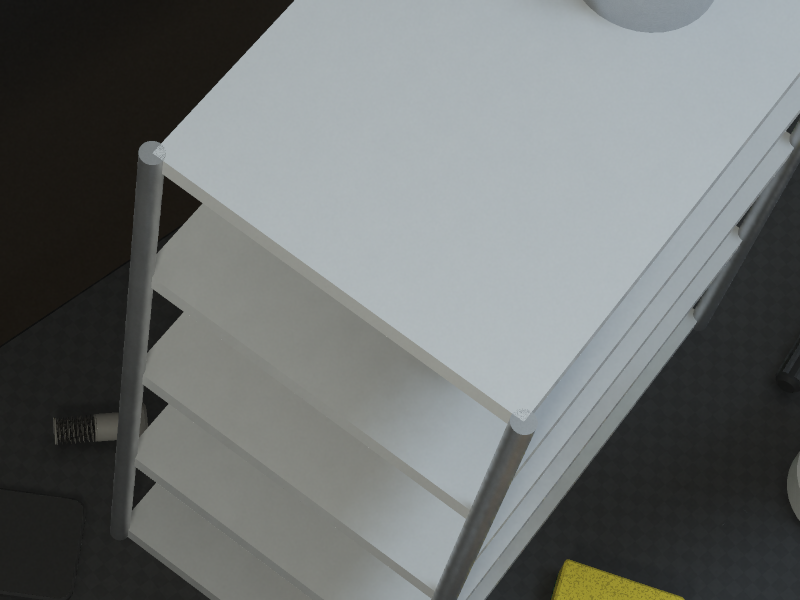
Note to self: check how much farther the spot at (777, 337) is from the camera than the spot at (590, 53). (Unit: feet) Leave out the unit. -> 1.9
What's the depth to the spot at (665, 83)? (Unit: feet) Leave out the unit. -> 4.4
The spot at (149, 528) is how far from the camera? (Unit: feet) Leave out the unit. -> 5.7
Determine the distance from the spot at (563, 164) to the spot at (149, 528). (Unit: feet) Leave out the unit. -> 1.9
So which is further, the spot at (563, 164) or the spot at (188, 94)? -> spot at (188, 94)
